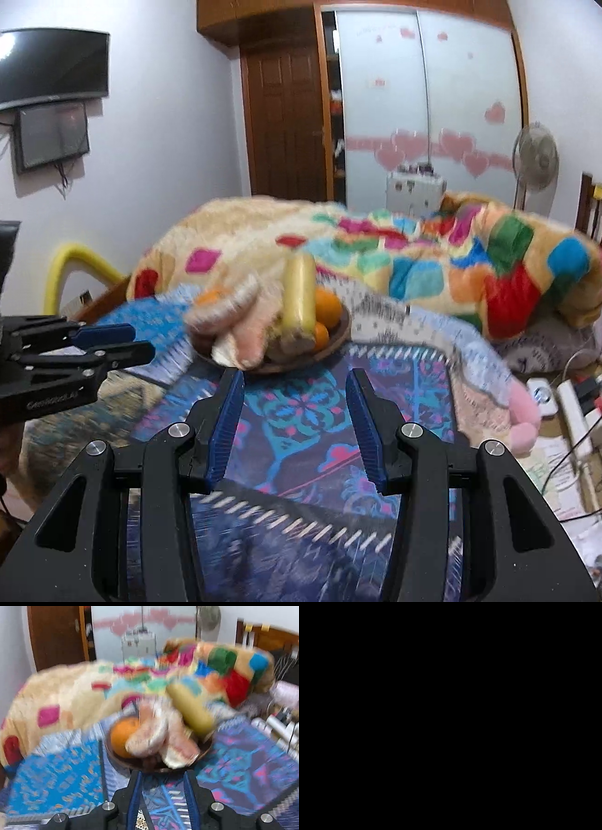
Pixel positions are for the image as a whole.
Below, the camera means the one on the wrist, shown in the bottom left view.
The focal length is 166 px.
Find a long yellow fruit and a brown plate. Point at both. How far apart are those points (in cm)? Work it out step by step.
Long yellow fruit: at (190, 708), depth ≈ 25.0 cm
Brown plate: at (120, 759), depth ≈ 24.3 cm
Gap across the image ≈ 13.3 cm
Depth gap = 25.0 - 24.3 = 0.7 cm
Total distance = sqrt(gap across the image^2 + depth gap^2) = sqrt(13.3^2 + 0.7^2) = 13.3 cm
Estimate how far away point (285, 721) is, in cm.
59.0
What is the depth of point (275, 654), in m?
0.958
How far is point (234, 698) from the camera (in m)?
0.612
